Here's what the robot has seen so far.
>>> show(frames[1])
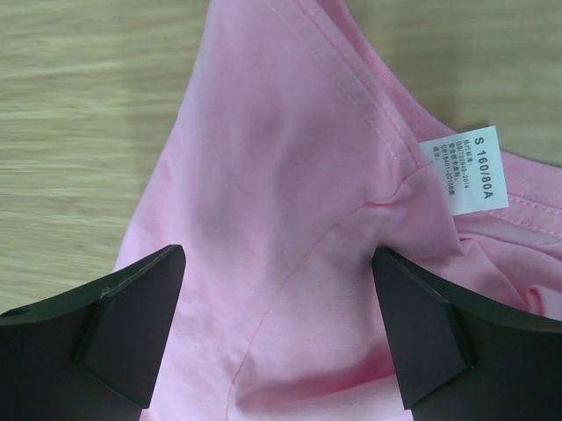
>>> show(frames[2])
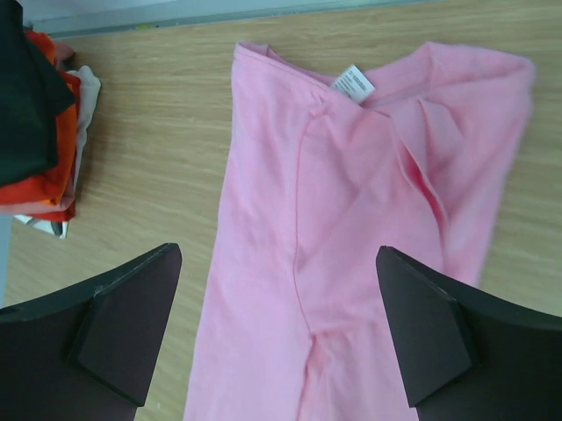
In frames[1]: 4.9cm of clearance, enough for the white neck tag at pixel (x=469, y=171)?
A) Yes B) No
A
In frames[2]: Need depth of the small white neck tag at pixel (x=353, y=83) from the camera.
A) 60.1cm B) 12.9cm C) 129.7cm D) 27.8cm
D
